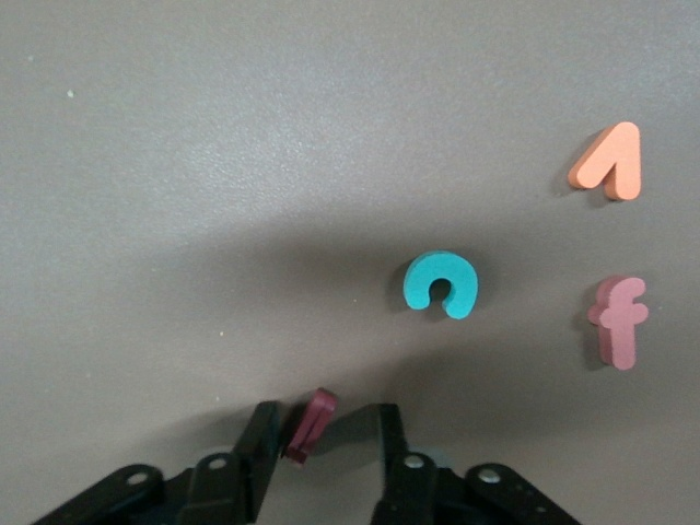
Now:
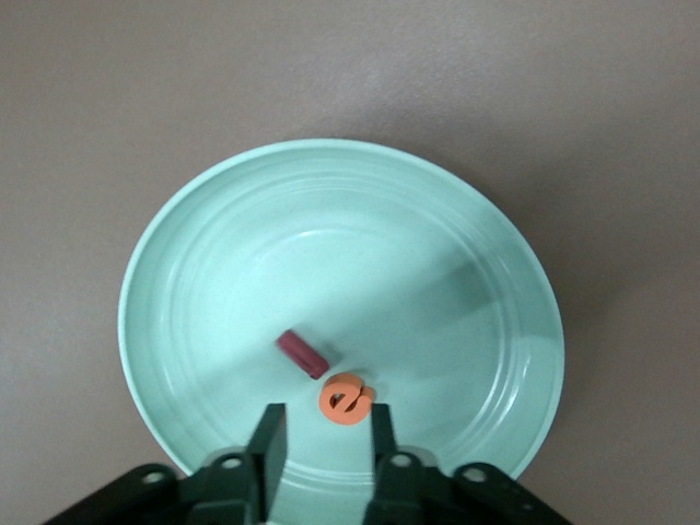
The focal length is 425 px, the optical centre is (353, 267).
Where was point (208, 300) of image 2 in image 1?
out of view
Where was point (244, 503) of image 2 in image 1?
on the gripper
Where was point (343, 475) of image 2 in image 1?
out of view
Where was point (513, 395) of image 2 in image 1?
out of view
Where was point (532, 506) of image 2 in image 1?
on the gripper
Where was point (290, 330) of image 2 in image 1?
out of view
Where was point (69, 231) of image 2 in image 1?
out of view
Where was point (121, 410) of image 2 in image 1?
out of view
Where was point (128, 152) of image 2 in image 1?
out of view
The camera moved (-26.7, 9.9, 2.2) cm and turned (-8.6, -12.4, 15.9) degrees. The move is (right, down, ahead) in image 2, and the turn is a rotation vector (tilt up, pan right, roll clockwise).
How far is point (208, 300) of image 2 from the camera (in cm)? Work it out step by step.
In image 1: out of view, so can't triangulate
Estimated depth ≈ 20.5 cm
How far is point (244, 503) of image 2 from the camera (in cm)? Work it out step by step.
In image 1: it moves with the camera, so can't triangulate
Estimated depth ≈ 9.2 cm
